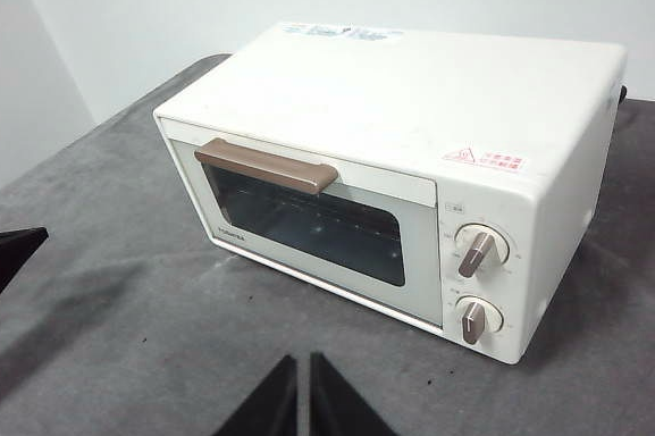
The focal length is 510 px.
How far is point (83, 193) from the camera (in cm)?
79.1
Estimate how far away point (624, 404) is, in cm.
40.3
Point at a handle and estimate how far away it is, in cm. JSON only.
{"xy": [308, 178], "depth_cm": 38.1}
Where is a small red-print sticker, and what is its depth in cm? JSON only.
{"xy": [500, 161], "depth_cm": 33.0}
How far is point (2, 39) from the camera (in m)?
1.298
